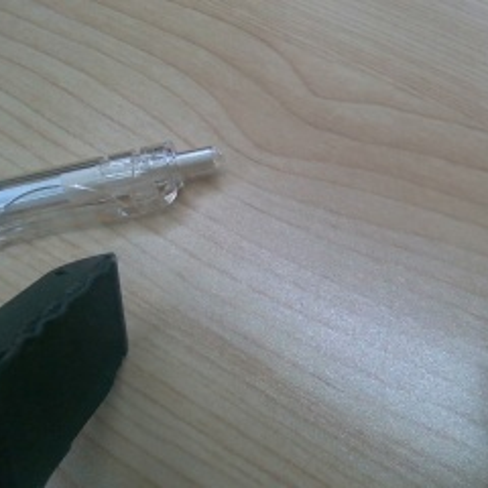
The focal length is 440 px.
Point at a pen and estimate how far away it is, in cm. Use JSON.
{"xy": [108, 188], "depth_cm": 10.5}
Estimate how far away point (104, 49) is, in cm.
13.9
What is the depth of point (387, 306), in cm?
10.1
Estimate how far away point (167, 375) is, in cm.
9.4
